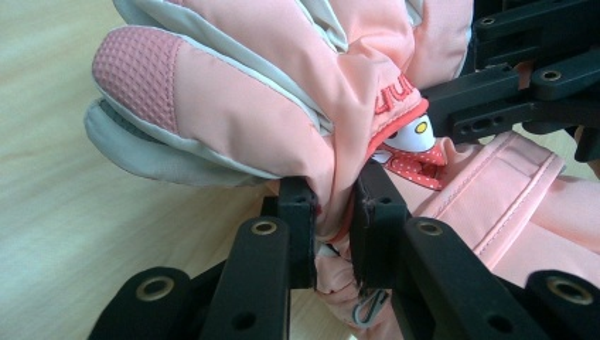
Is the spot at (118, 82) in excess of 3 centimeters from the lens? yes
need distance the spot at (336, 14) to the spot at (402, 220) 5.5 centimeters
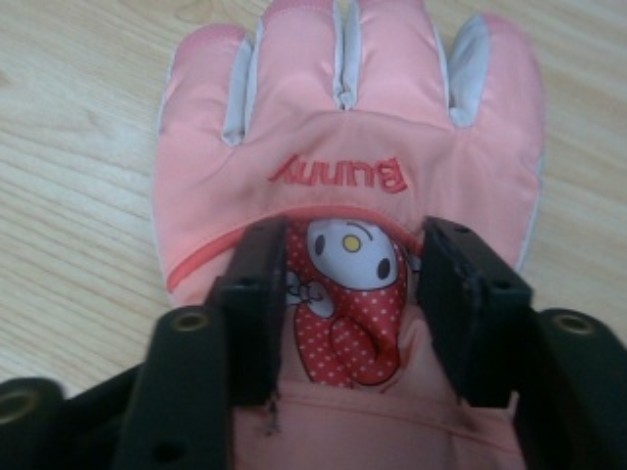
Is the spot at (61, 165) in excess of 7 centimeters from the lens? yes
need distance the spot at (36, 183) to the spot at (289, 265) 9.0 centimeters
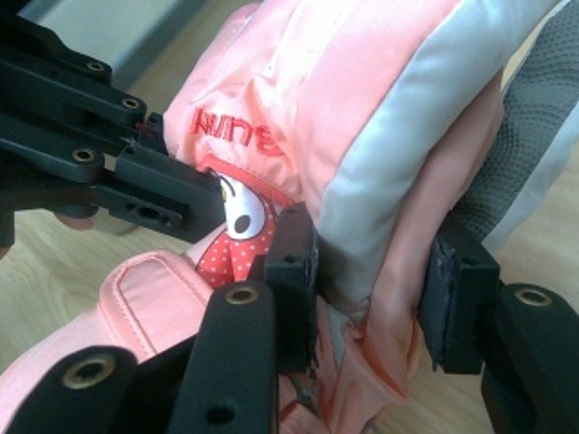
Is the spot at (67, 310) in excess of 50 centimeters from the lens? no
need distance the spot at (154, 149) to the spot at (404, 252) 7.6 centimeters
